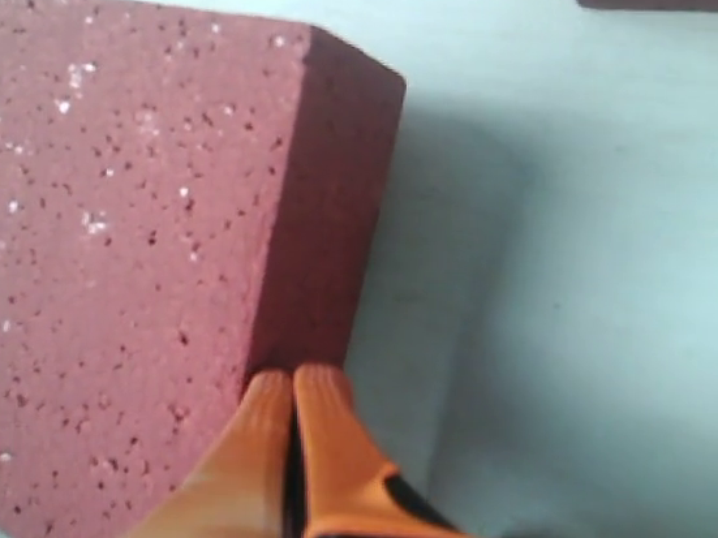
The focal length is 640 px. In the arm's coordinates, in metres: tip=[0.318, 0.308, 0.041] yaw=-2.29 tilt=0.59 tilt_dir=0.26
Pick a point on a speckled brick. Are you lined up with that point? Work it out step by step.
Speckled brick: at (134, 188)
Going straight down, the gripper lands at: (392, 363)
Gap right in the image ≈ -0.032 m
Gap up in the image ≈ 0.043 m
Image right, in the arm's axes = (cos(yaw), sin(yaw)) = (cos(-2.29), sin(-2.29)) = (-0.659, -0.752)
Image up, in the arm's axes = (-sin(yaw), cos(yaw)) = (0.752, -0.659)
Move = gap right × image right + gap up × image up = -0.032 × (-0.659, -0.752) + 0.043 × (0.752, -0.659) = (0.053, -0.004) m
New position = tip + move = (0.318, 0.308) + (0.053, -0.004) = (0.371, 0.304) m
Distance to move = √(0.053² + (-0.004)²) = 0.053 m
Lined up (within 0.02 m)? 0.053 ≥ 0.02, so no
